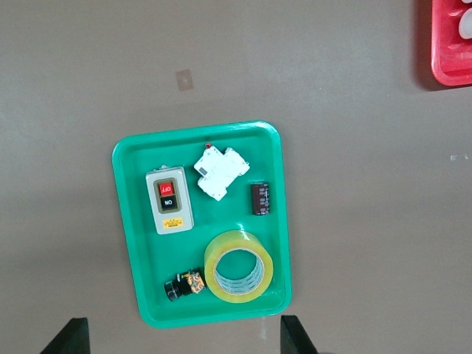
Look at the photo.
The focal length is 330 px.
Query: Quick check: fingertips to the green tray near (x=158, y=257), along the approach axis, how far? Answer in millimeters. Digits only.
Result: 398
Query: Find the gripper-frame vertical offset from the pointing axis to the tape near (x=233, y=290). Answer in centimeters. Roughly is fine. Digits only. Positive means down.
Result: 12
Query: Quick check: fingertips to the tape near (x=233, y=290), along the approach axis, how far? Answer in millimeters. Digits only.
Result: 364
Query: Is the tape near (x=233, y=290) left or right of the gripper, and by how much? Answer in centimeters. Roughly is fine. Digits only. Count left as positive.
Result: -5
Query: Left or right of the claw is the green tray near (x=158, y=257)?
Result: left
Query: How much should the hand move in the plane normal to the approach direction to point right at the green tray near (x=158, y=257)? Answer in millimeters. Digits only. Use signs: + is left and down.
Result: 75, 72
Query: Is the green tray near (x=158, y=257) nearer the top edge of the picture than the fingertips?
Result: yes
